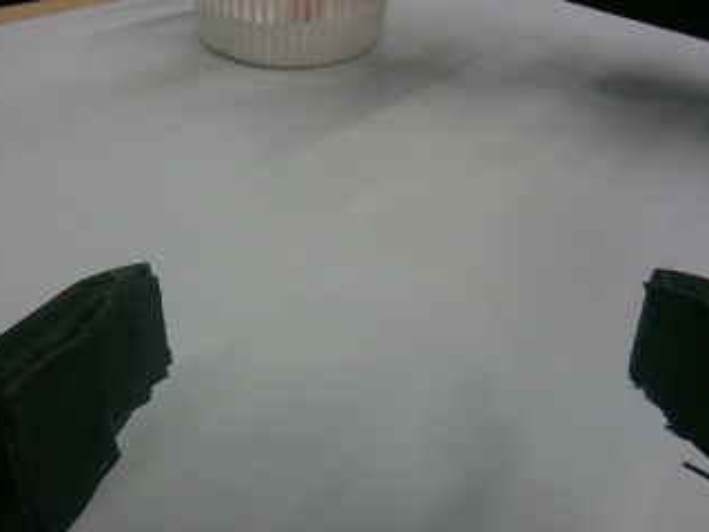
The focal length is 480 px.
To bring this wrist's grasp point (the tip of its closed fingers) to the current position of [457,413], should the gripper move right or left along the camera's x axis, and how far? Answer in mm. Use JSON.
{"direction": "right", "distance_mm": 26}

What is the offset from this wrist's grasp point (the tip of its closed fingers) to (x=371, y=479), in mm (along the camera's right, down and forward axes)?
(-4, 56, 29)

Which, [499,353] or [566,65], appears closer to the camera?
[499,353]

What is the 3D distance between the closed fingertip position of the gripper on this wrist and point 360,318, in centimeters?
7.4

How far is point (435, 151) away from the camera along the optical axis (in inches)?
11.00

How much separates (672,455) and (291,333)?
135mm

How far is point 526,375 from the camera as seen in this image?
175 mm

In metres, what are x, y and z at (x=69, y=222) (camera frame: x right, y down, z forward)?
(-0.124, -0.019, 0.206)

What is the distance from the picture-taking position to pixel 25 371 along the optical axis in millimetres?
55

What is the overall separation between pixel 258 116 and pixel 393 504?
0.229 metres

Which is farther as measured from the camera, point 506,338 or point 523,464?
point 506,338

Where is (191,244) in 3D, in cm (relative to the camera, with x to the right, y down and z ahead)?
(-6.9, -0.9, 20.4)

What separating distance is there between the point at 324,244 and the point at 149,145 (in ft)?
0.389

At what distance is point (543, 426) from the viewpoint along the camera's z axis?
0.529 ft

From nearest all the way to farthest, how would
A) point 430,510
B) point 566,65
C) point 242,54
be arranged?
1. point 430,510
2. point 242,54
3. point 566,65

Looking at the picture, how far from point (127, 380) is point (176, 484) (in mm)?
77

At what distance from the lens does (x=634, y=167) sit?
11.42 inches

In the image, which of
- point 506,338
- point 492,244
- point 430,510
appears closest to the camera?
point 430,510

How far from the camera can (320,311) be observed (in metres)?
0.186

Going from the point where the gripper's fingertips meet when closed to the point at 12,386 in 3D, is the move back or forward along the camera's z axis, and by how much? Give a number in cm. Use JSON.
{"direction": "back", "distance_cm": 6.0}

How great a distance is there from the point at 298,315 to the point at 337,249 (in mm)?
42

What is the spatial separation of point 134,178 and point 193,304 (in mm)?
90

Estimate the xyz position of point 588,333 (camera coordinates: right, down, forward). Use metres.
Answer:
(0.094, 0.027, 0.193)

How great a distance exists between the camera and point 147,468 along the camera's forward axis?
138 millimetres

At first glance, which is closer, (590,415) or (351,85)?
(590,415)

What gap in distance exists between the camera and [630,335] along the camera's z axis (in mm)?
194

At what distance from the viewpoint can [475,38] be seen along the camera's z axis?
0.418 metres
